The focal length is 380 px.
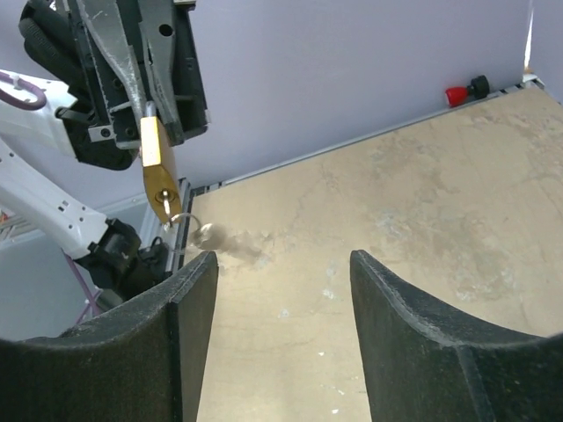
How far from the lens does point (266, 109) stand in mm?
770

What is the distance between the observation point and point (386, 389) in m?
0.094

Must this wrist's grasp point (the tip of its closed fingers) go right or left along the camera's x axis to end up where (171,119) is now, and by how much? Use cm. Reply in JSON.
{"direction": "left", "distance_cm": 5.3}

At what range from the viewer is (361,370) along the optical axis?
451 mm

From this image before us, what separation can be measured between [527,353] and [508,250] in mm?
524

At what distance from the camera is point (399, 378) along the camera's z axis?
82 mm

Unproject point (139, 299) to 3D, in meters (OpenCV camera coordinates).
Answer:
(-0.036, 0.022, 0.096)

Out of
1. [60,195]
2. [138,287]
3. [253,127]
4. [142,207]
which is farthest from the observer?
[142,207]

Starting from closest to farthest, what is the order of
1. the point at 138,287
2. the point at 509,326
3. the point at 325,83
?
1. the point at 509,326
2. the point at 138,287
3. the point at 325,83

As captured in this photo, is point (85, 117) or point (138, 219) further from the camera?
point (138, 219)

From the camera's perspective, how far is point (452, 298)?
1.554ft

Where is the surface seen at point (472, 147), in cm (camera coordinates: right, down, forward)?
(32.6, -10.9, 64.3)

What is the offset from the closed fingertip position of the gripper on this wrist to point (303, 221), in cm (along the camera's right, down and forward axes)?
(3.6, 0.1, 51.1)

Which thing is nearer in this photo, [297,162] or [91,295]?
[91,295]

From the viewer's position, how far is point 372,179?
0.674 m

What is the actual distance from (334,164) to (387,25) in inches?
10.36

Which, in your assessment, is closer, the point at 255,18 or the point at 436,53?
the point at 255,18

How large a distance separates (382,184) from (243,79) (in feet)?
1.067

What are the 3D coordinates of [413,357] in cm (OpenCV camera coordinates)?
(2.6, 2.9, 7.3)

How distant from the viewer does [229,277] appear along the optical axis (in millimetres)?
632

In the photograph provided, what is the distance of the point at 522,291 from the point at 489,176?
208 mm

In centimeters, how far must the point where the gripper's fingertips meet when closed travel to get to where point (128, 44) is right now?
15.2

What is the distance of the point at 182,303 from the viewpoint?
97 millimetres

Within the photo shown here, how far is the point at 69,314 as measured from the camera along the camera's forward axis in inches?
27.28

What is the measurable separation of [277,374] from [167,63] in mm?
405

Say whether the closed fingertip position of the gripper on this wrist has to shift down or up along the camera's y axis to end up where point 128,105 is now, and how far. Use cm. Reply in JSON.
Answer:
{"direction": "up", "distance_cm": 8.1}

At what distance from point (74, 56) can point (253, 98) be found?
47.7 cm
